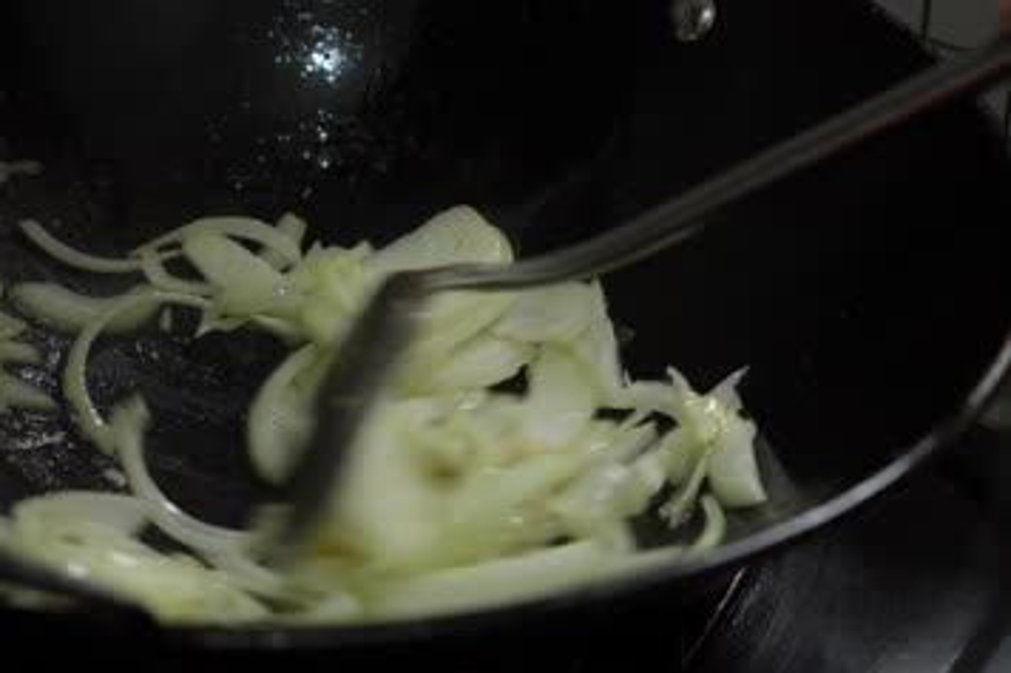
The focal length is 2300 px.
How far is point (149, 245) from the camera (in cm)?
79.5
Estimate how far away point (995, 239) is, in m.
0.650
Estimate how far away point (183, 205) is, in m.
0.808
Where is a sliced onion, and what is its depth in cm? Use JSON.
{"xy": [160, 501], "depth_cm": 70.5}
